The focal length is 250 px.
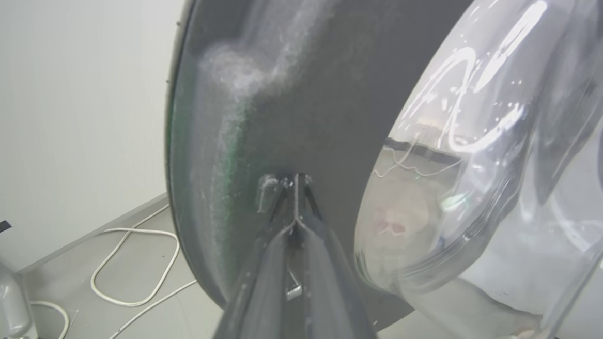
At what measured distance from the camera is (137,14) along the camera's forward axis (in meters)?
0.65

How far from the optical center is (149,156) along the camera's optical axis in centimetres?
84.1

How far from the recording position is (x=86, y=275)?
27.66 inches

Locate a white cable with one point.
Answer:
[127,256]

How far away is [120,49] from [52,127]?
26.9cm

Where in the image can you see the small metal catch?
(264,186)

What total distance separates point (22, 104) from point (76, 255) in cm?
46.8

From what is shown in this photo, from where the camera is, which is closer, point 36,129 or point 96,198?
point 36,129

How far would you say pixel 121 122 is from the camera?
74.5 centimetres

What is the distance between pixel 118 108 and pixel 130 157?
16.0cm

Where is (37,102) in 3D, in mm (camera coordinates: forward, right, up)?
(589, -649, 165)

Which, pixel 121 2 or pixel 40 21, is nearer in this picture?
pixel 40 21

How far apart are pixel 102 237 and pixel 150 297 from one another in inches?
13.98

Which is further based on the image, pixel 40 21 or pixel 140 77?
pixel 140 77

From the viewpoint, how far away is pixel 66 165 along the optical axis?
69.2cm

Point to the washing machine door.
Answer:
(303, 91)

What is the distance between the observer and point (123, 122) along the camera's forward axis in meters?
0.75

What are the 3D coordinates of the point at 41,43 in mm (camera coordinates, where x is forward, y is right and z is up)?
(538, -593, 287)

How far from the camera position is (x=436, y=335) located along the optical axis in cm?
53.9

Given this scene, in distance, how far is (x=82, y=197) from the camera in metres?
0.75
